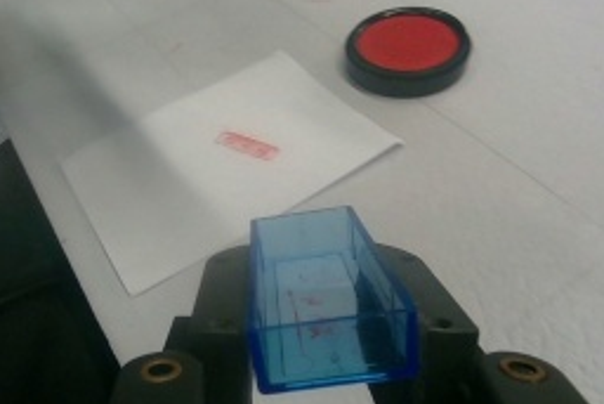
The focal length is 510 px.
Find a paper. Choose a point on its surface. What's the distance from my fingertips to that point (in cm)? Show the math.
Where the fingertips would meet: pixel (303, 289), depth ≈ 11.2 cm
Paper: pixel (255, 142), depth ≈ 27.3 cm
Ahead = object depth − fingertip depth = 27.3 − 11.2 = 16.1 cm
Right of the fingertips ≈ -1.3 cm
Down from the fingertips ≈ -6.8 cm
Total distance = √(ahead² + right² + down²) = √(16.1² + (-1.3)² + (-6.8)²) = 17.5 cm
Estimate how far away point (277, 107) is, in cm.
28.7
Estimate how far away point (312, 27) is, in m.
0.329
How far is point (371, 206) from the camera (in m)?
0.238
